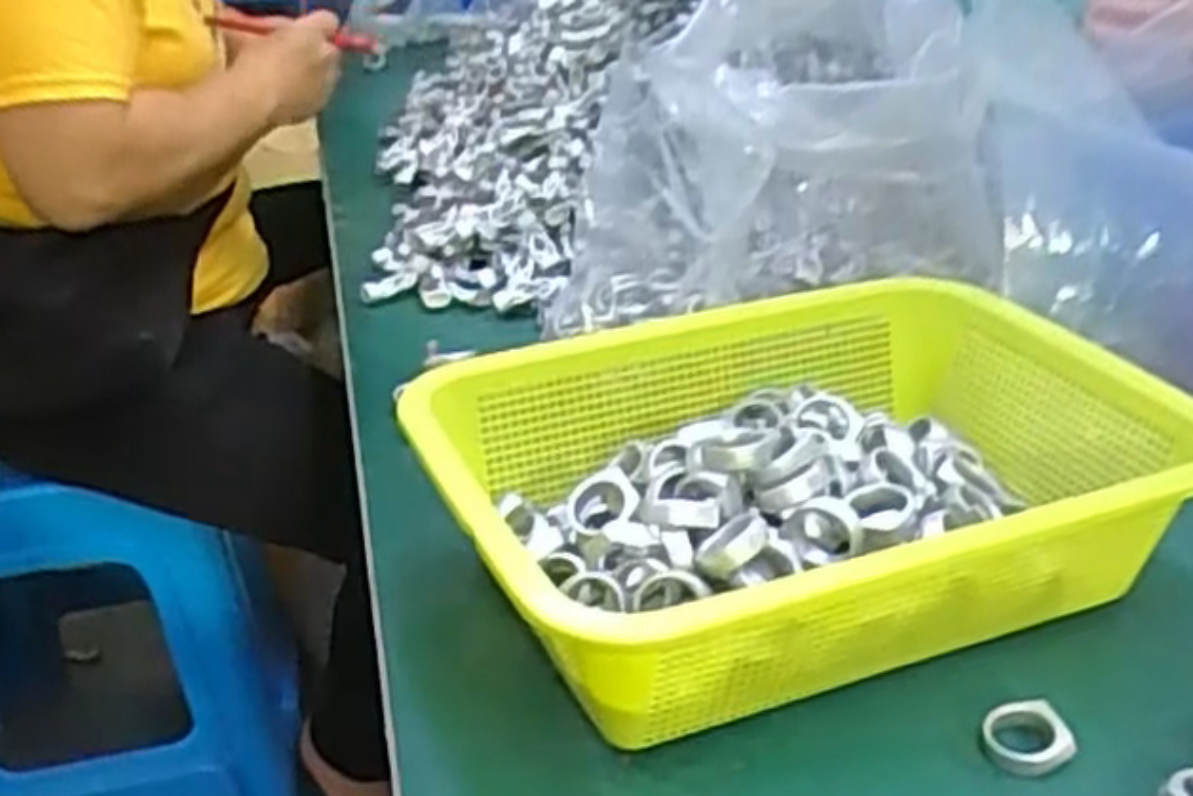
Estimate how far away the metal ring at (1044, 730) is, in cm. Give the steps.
Edges: (981, 739), (1076, 739)
True size ≈ 3.1 cm
Size in the image = 1076 - 981 = 95 px
Focal length ≈ 1250 px
Distance from the camera = focal length × true size / size in the image = 1250 × 3.1 / 95 = 40.8 cm
